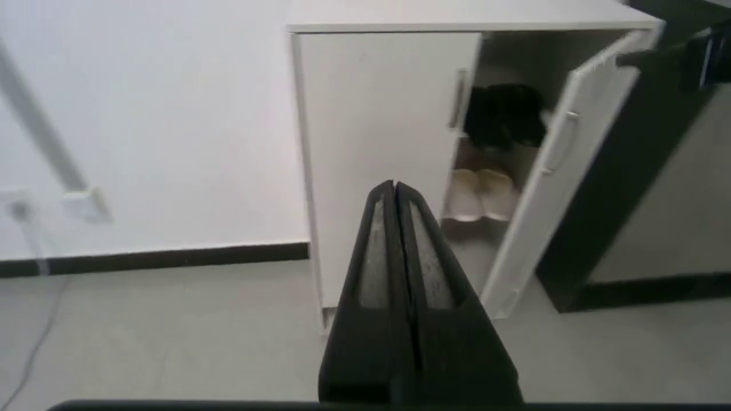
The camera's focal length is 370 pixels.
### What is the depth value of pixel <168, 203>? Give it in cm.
108.1 centimeters

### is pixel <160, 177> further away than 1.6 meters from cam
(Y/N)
N

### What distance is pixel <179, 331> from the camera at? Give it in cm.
109.4 centimeters

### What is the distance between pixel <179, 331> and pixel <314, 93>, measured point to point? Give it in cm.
87.2 centimeters

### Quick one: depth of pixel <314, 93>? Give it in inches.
23.0 inches

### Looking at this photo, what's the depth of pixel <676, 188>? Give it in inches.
34.2 inches

